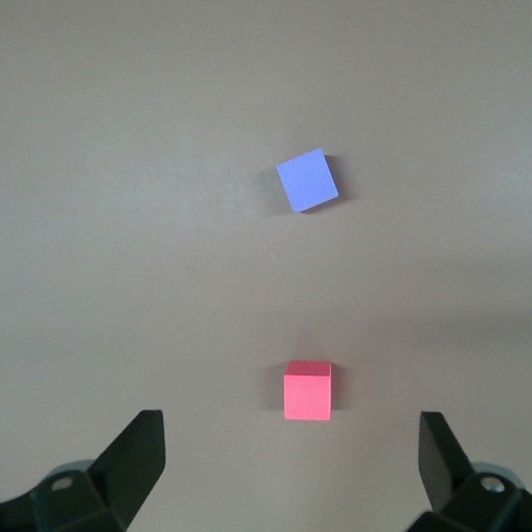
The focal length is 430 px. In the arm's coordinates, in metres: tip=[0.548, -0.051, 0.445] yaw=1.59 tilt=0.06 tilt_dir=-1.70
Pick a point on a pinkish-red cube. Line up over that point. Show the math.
Pinkish-red cube: at (307, 390)
Spot straight below the gripper: (330, 291)
Gap right in the image ≈ -0.030 m
Gap up in the image ≈ -0.125 m
Image right, in the arm's axes = (cos(yaw), sin(yaw)) = (cos(1.59), sin(1.59)) = (-0.019, 1.000)
Image up, in the arm's axes = (-sin(yaw), cos(yaw)) = (-1.000, -0.019)
Move = gap right * image right + gap up * image up = -0.030 * (-0.019, 1.000) + (-0.125) * (-1.000, -0.019) = (0.126, -0.028) m
Goal = tip + move = (0.548, -0.051) + (0.126, -0.028) = (0.674, -0.079) m
Length of the move = sqrt(0.126^2 + (-0.028)^2) = 0.129 m
Lined up before moving (within 0.02 m)? 0.129 >= 0.02, so no
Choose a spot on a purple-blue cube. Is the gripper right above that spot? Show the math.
Purple-blue cube: at (307, 180)
Spot straight below the gripper: (330, 291)
Gap right in the image ≈ -0.023 m
Gap up in the image ≈ 0.146 m
Image right, in the arm's axes = (cos(yaw), sin(yaw)) = (cos(1.59), sin(1.59)) = (-0.019, 1.000)
Image up, in the arm's axes = (-sin(yaw), cos(yaw)) = (-1.000, -0.019)
Move = gap right * image right + gap up * image up = -0.023 * (-0.019, 1.000) + 0.146 * (-1.000, -0.019) = (-0.146, -0.026) m
Goal = tip + move = (0.548, -0.051) + (-0.146, -0.026) = (0.402, -0.077) m
Length of the move = sqrt((-0.146)^2 + (-0.026)^2) = 0.148 m
Lined up (within 0.02 m)? 0.148 >= 0.02, so no
